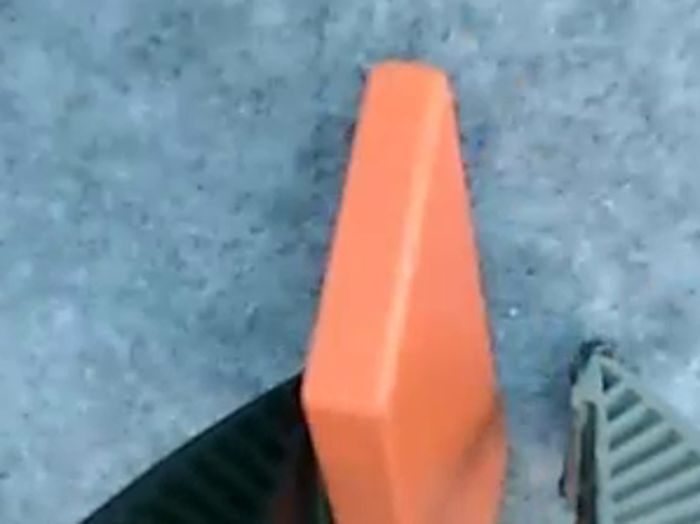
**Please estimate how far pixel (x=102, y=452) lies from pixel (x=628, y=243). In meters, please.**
0.068 meters

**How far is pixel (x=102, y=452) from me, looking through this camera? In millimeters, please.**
131 millimeters

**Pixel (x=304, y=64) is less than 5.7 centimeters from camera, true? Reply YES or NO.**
NO

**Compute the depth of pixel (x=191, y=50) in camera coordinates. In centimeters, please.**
10.8 centimeters

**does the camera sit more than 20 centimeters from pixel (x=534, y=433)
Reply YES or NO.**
NO

